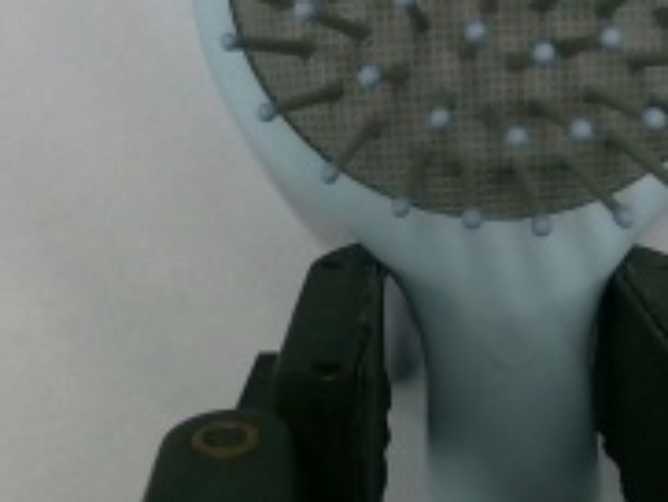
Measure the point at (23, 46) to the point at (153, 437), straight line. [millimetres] It comes to 57 mm.
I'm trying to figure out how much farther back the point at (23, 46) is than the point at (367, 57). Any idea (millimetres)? The point at (23, 46) is farther by 34 mm.
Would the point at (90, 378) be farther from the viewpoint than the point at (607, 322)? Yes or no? yes
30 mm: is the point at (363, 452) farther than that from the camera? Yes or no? yes
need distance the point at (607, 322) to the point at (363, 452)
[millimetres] approx 32 mm
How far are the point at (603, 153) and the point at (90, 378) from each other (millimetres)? roughly 78 mm
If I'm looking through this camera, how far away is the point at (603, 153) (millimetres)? Roughly 79 mm.
